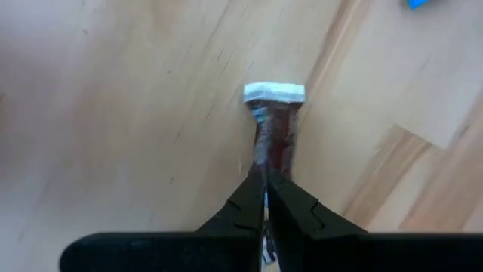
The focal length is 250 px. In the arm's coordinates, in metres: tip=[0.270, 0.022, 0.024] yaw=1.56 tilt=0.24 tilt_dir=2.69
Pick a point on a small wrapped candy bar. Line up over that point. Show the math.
Small wrapped candy bar: at (275, 121)
Spot straight below the gripper: (257, 166)
Offset right in the picture ≈ 0.009 m
Offset up in the picture ≈ 0.025 m
Picture right, in the arm's axes = (cos(yaw), sin(yaw)) = (cos(1.56), sin(1.56)) = (0.011, 1.000)
Picture up, in the arm's axes = (-sin(yaw), cos(yaw)) = (-1.000, 0.011)
Move = offset right × picture right + offset up × picture up = 0.009 × (0.011, 1.000) + 0.025 × (-1.000, 0.011) = (-0.025, 0.009) m
Target = tip + move = (0.270, 0.022) + (-0.025, 0.009) = (0.245, 0.031) m
Length of the move = √((-0.025)² + 0.009²) = 0.027 m
Lined up before moving (within 0.02 m)? 0.027 ≥ 0.02, so no
